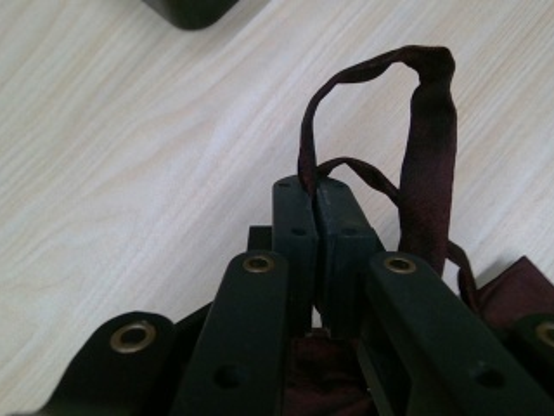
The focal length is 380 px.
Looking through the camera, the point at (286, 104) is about 186mm away.
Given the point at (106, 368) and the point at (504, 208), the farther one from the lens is the point at (504, 208).
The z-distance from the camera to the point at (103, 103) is 195mm.
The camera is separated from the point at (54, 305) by 173mm.
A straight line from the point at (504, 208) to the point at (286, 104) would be 111mm long.
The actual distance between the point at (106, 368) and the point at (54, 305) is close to 143mm.
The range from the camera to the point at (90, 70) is 201mm.
